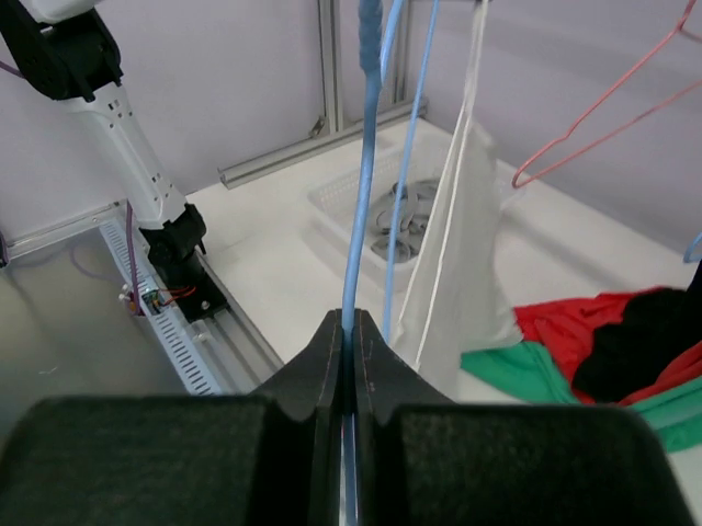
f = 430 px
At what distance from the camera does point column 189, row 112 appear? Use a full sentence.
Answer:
The depth of point column 189, row 112 is 34 inches.
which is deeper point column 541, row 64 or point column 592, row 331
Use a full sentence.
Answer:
Of point column 541, row 64 and point column 592, row 331, the one with the larger depth is point column 541, row 64.
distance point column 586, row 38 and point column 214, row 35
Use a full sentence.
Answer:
The segment joining point column 586, row 38 and point column 214, row 35 has a length of 28 inches.
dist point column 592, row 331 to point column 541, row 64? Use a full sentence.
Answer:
The straight-line distance between point column 592, row 331 and point column 541, row 64 is 23 inches.
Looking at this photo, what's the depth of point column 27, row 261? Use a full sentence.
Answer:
From where the picture was taken, point column 27, row 261 is about 31 inches away.
